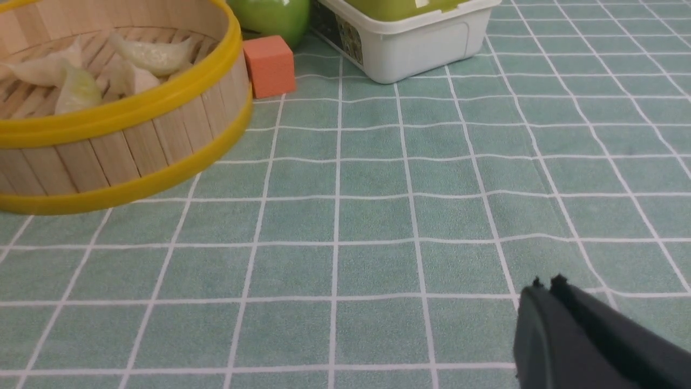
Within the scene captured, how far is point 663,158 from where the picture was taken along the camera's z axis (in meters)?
0.342

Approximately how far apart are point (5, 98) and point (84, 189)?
0.129m

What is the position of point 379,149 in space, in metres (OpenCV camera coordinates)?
(0.017, -0.039, 0.355)

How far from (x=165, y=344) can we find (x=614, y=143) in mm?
322

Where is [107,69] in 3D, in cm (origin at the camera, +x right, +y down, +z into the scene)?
(-19.9, -10.7, 39.3)

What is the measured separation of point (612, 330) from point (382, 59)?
0.344 m

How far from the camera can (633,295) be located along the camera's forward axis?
25.9cm

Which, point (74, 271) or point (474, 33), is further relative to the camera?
point (474, 33)

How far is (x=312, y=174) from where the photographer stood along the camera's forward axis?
1.104 ft

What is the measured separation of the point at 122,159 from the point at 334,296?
0.156 metres

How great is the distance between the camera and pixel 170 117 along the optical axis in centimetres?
30.4

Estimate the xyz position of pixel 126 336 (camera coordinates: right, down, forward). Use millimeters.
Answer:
(-115, 67, 247)

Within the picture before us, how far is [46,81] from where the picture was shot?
1.193 feet

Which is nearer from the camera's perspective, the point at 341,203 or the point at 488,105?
the point at 341,203

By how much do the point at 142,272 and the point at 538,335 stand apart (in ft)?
0.791

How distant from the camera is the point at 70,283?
0.271 metres

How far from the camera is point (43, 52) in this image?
1.356 feet

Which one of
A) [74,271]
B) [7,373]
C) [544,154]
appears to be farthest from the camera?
[544,154]

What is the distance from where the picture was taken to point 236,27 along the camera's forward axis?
1.174ft

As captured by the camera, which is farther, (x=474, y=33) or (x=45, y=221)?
(x=474, y=33)

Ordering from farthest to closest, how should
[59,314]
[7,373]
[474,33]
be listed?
[474,33], [59,314], [7,373]

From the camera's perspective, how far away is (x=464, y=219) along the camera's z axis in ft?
0.990

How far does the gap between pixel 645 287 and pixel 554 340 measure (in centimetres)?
21.2
